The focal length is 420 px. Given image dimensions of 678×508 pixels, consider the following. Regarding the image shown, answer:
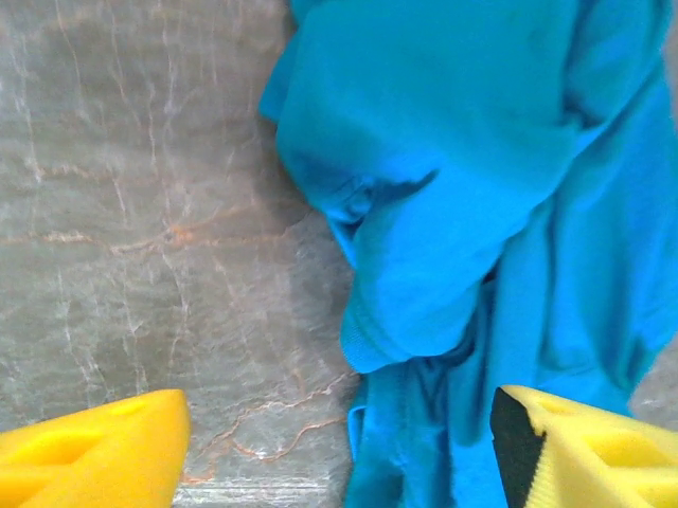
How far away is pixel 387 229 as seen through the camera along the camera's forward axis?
6.14 inches

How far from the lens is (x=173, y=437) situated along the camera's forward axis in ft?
0.29

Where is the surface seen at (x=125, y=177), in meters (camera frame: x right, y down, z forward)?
(-0.087, -0.032, 0.172)

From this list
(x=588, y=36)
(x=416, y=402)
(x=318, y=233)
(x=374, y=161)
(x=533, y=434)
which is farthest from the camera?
(x=588, y=36)

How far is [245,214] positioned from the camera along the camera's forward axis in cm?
18.9

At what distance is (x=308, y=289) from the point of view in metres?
0.20

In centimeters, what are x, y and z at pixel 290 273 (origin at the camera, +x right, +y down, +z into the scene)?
(-2.0, 0.9, 19.5)

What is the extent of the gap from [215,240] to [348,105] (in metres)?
0.08

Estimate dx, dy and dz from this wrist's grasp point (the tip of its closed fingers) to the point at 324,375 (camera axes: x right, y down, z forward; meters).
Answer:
(-0.005, 0.022, 0.102)

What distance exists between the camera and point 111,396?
0.16 meters

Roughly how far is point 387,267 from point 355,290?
1.7 cm

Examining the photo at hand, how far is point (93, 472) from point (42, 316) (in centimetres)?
12.1

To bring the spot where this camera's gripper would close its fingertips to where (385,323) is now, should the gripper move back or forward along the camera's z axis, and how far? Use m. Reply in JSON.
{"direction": "forward", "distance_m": 0.060}

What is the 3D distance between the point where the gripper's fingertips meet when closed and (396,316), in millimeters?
66

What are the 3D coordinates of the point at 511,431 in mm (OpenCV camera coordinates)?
(35, 35, 83)

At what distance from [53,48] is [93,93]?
2.2cm

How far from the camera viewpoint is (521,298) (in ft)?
0.59

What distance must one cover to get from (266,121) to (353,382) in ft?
0.43

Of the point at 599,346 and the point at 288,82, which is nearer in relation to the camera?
the point at 288,82

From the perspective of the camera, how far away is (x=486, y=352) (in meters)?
0.17

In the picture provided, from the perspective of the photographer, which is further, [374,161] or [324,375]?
[324,375]

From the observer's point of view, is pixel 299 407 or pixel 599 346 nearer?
pixel 299 407

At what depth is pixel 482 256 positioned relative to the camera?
0.574ft

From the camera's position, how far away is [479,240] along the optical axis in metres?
0.17

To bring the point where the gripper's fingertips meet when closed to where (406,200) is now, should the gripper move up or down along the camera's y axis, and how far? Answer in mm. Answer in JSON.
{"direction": "up", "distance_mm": 55}

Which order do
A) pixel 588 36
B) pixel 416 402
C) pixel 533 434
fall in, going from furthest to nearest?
pixel 588 36
pixel 416 402
pixel 533 434

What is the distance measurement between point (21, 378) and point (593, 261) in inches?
10.34
